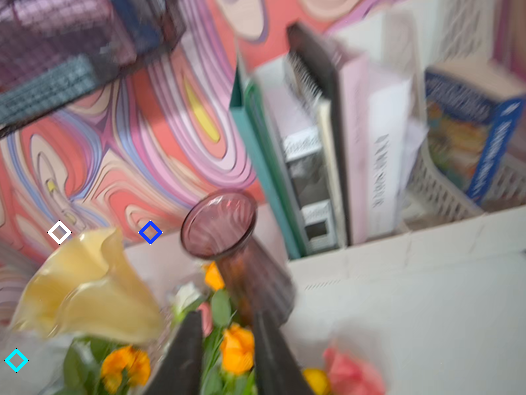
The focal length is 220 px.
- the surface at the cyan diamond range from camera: 315 mm
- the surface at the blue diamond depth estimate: 634 mm
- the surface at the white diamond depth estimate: 593 mm
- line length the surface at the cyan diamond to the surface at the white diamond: 380 mm
